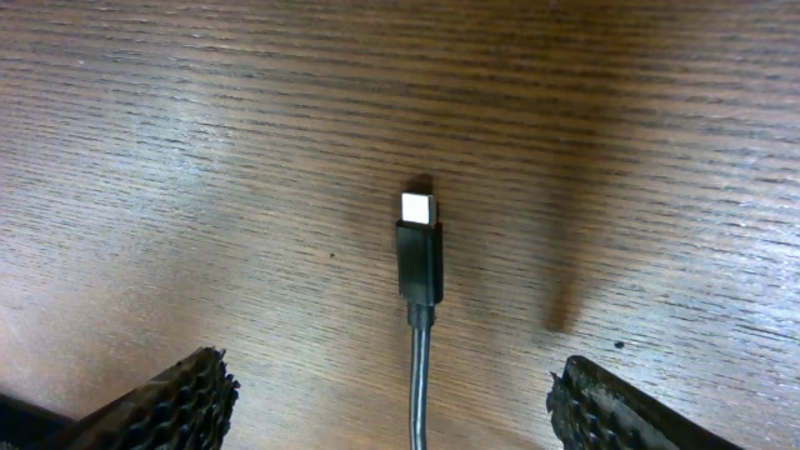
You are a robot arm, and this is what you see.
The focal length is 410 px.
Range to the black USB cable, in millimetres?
It's roughly 87 millimetres from the lens.

